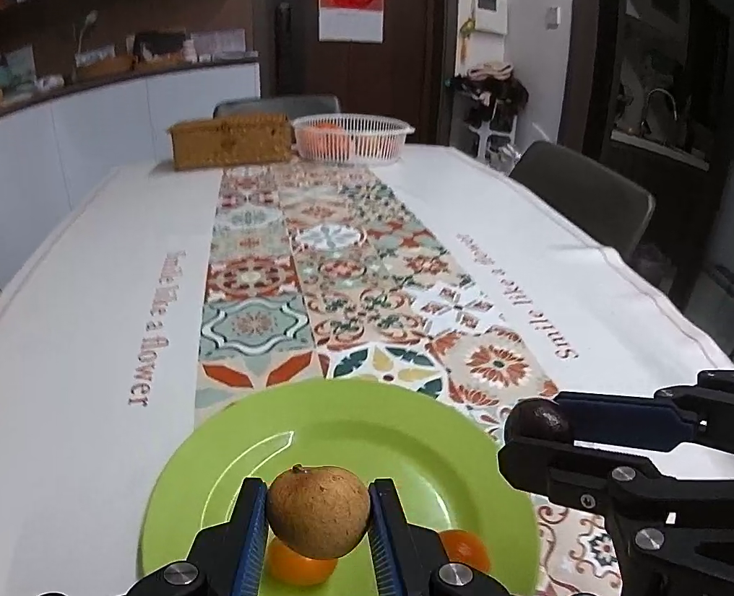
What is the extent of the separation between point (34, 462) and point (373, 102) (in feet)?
7.726

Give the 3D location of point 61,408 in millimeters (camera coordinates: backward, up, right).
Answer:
(-285, -79, -242)

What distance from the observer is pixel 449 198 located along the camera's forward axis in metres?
0.754

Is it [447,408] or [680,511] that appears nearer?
[680,511]

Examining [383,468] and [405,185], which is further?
[405,185]

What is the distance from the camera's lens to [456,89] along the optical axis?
205.2 centimetres

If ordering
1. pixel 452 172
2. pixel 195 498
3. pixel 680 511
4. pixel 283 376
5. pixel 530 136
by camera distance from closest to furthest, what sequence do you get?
pixel 680 511 < pixel 195 498 < pixel 283 376 < pixel 452 172 < pixel 530 136

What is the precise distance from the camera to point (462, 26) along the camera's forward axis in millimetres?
1952

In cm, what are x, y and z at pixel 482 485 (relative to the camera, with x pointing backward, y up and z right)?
(-24.2, -10.8, 7.1)

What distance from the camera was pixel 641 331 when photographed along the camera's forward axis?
0.447 metres

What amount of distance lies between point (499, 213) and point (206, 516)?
25.68 inches

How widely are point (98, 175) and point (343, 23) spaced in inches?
55.25

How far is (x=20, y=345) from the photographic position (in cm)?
35.0

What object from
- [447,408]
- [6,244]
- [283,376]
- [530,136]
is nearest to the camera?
[447,408]

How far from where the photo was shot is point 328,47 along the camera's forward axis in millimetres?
2044

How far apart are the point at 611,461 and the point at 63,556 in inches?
10.97

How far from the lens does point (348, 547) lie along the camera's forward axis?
0.317 feet

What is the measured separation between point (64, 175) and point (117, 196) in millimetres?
1144

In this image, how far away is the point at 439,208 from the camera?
0.701 meters

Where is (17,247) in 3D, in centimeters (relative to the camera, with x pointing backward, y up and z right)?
(-112.2, 22.5, -111.8)

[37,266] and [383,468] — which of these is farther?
[37,266]

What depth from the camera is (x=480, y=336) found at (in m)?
0.402

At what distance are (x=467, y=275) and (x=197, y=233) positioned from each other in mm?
356
